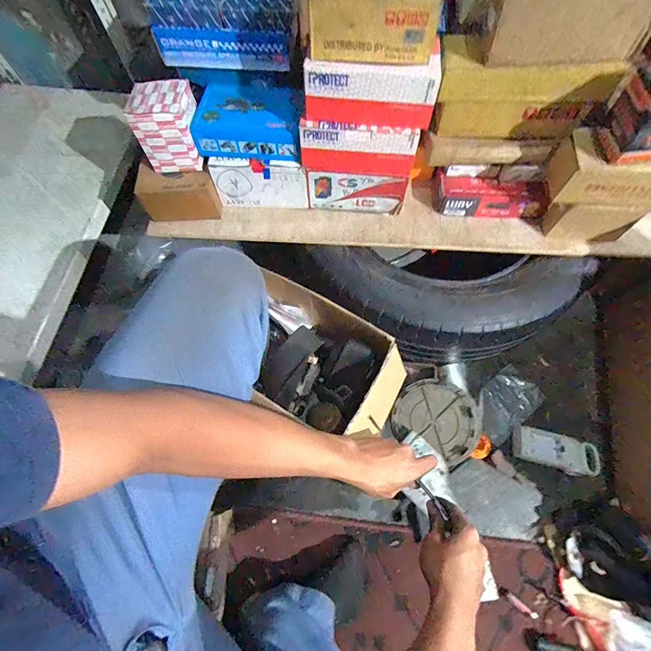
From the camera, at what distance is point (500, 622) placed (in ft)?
1.876

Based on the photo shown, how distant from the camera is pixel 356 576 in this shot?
0.613m

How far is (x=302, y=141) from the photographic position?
1.766 ft

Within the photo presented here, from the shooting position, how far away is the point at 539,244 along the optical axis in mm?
628

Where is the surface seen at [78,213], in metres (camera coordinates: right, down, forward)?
(-0.539, -0.244, 0.746)

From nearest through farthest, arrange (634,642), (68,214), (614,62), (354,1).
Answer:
(354,1) < (614,62) < (634,642) < (68,214)

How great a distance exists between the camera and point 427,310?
59.7 cm

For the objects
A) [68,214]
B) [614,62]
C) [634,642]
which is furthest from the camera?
[68,214]

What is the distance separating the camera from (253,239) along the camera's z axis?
64.1cm

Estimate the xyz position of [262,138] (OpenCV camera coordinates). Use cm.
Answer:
(-10.2, -30.1, 55.2)

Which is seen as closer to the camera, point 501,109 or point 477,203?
point 501,109

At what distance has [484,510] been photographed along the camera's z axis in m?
0.646

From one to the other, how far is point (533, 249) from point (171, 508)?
0.698 metres

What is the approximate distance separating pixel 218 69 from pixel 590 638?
1.100 m

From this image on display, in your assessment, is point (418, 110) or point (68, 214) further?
point (68, 214)

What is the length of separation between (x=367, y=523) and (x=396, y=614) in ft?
0.458

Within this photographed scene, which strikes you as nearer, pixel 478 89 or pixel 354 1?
pixel 354 1

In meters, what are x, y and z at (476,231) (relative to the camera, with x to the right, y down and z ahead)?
(0.282, -0.175, 0.640)

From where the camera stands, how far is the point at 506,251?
0.630 meters

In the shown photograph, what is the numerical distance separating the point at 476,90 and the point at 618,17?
165mm

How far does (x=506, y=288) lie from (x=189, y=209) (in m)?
0.602

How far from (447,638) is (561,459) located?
1.453ft

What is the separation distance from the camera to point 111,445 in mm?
259
